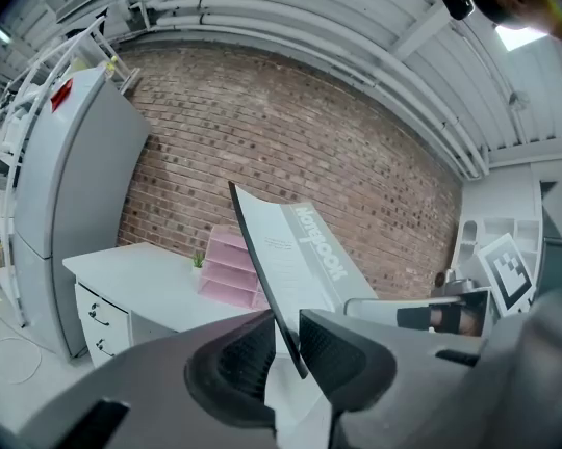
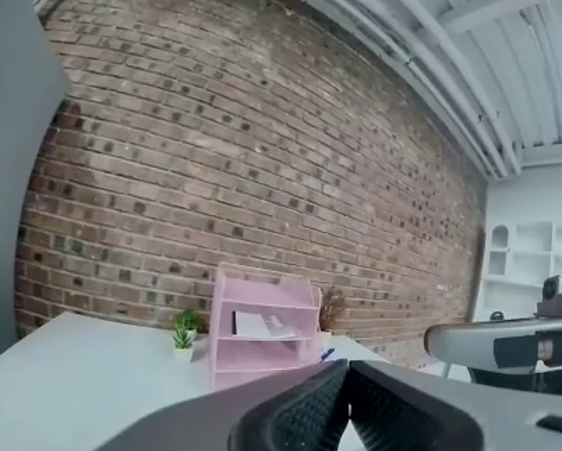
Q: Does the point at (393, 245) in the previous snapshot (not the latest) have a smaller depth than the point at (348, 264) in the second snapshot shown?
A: No.
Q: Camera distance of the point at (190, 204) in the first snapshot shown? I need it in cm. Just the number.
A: 89.6
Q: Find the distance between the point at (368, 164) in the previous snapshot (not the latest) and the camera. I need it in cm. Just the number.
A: 111.4
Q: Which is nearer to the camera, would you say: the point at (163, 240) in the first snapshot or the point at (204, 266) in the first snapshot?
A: point at (204, 266) in the first snapshot
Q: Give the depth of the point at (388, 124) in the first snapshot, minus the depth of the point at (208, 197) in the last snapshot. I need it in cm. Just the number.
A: 36.7
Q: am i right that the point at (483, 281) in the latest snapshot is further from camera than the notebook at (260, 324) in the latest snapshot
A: Yes.
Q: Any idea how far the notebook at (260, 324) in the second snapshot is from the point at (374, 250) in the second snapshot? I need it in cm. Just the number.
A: 80.0
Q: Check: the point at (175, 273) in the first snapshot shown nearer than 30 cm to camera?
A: No.
